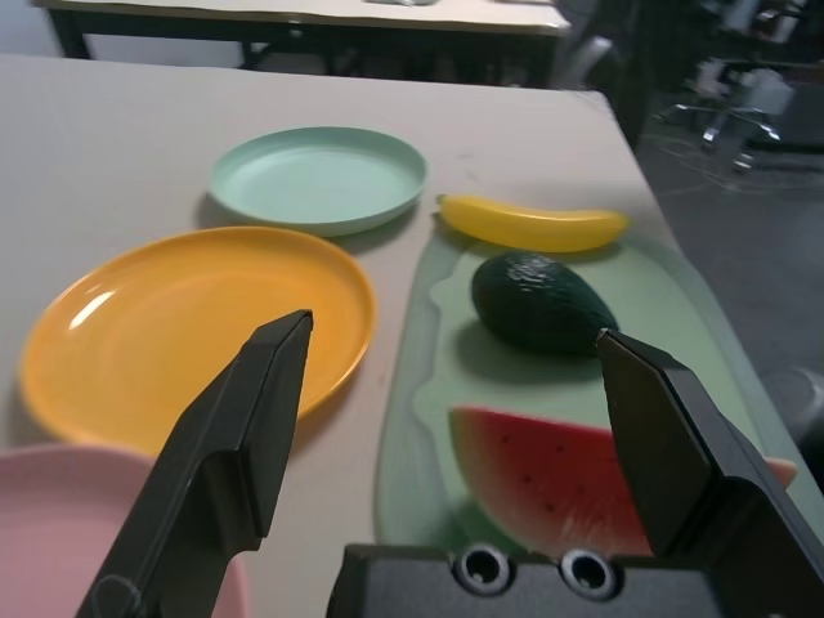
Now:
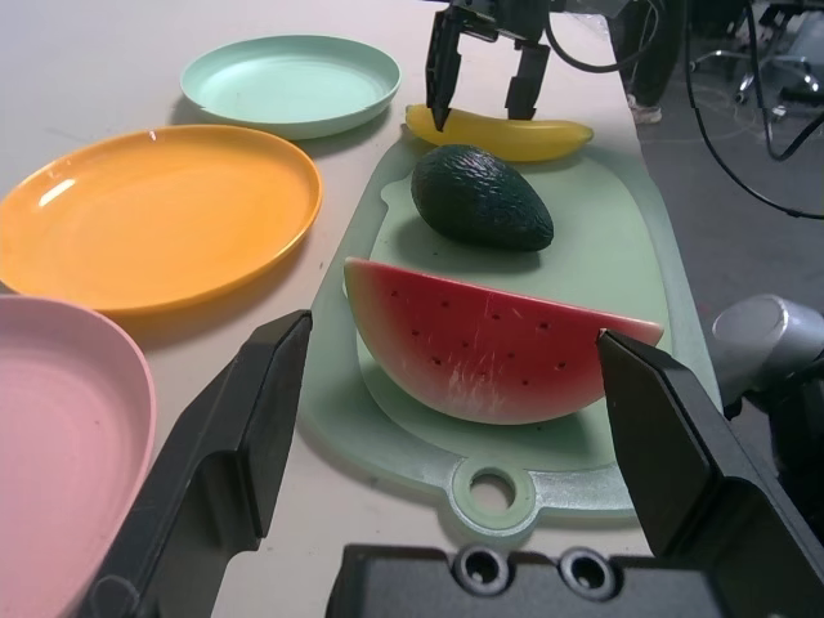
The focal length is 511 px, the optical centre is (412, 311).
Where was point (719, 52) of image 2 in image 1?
[681, 106]
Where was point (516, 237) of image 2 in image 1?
[586, 344]
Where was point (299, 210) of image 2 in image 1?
[351, 319]
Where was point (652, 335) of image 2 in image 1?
[790, 478]
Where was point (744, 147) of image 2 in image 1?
[719, 196]
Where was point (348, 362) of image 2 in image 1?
[436, 494]
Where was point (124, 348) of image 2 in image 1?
hidden
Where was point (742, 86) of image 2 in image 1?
[706, 137]
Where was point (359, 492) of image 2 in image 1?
out of view
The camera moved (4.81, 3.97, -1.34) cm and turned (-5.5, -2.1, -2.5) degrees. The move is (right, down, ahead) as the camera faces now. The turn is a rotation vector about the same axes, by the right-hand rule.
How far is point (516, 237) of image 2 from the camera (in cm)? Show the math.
Same point in image 1: (586, 344)
Lens distortion: small
With the camera's turn undone = (586, 344) rotated by (5.5, 2.1, 2.5) degrees = (606, 303)
Disparity in x = 606 − 516 = 90 px
Pixels from centre = 606 − 412 = 194 px
Depth = (focal length × move right − pixels from centre × move ahead) ÷ disparity = (511 × 4.81 − 194 × (-1.34)) ÷ 90 = (2457.91 − (-259.96)) ÷ 90 = 2717.87 ÷ 90 = 30.2 cm
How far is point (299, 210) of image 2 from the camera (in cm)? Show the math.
Same point in image 1: (351, 319)
Lens distortion: small
With the camera's turn undone = (351, 319) rotated by (5.5, 2.1, 2.5) degrees = (371, 268)
Disparity in x = 371 − 299 = 72 px
Pixels from centre = 371 − 412 = -41 px
Depth = (focal length × move right − pixels from centre × move ahead) ÷ disparity = (511 × 4.81 − (-41) × (-1.34)) ÷ 72 = (2457.91 − 54.94) ÷ 72 = 2402.97 ÷ 72 = 33.4 cm
